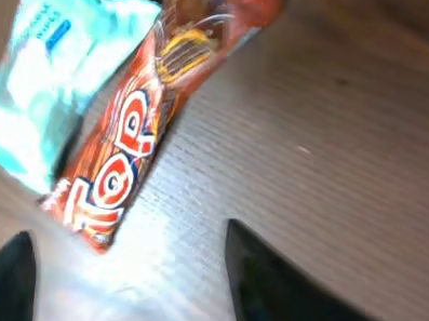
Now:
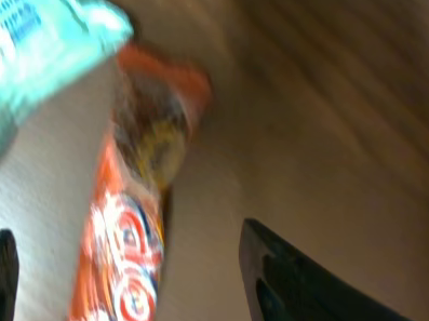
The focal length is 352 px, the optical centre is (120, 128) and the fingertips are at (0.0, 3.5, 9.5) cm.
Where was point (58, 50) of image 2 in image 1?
[88, 45]
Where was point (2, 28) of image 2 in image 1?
[39, 38]
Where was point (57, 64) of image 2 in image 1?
[89, 57]
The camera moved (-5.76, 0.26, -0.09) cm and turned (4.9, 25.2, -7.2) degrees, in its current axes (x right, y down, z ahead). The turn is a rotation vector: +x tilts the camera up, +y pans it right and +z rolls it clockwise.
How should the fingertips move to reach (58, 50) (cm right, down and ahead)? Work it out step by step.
Match in image 1: (88, 45)
Lens distortion: small
Corrected for the turn = (88, 45) rotated by (-4.9, -25.2, 7.2) degrees = (-73, 53)
Shift in x = -73 - 58 = -131 px
Pixels from centre = -73 - 120 = -193 px
Depth = (focal length * move right - pixels from centre * move ahead) / shift = (352 * (-5.76) - (-193) * (-0.09)) / (-131) = (-2027.52 - 17.37) / (-131) = -2044.89 / (-131) = 15.6 cm
Right of the camera = (x - centre x) * depth / focal length = (58 - 120) * 15.6 / 352 = -2.7 cm
Down from the camera = (y - centre y) * depth / focal length = (50 - 128) * 15.6 / 352 = -3.5 cm
From the fingertips = (right, down, depth) - fingertips = (-2.7, -3.5, 15.6) - (0.0, 3.5, 9.5) = (-2.7, -7.0, 6.1) cm
Between the fingers? no
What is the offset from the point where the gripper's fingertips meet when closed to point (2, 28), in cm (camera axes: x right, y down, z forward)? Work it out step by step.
Match in image 1: (39, 38)
Lens distortion: small
Corrected for the turn = (39, 38) rotated by (-4.9, -25.2, 7.2) degrees = (-138, 31)
Shift in x = -138 - 2 = -140 px
Pixels from centre = -138 - 120 = -258 px
Depth = (focal length * move right - pixels from centre * move ahead) / shift = (352 * (-5.76) - (-258) * (-0.09)) / (-140) = (-2027.52 - 23.22) / (-140) = -2050.74 / (-140) = 14.6 cm
Right of the camera = (x - centre x) * depth / focal length = (2 - 120) * 14.6 / 352 = -4.9 cm
Down from the camera = (y - centre y) * depth / focal length = (28 - 128) * 14.6 / 352 = -4.1 cm
From the fingertips = (right, down, depth) - fingertips = (-4.9, -4.1, 14.6) - (0.0, 3.5, 9.5) = (-4.9, -7.6, 5.1) cm
Between the fingers? no
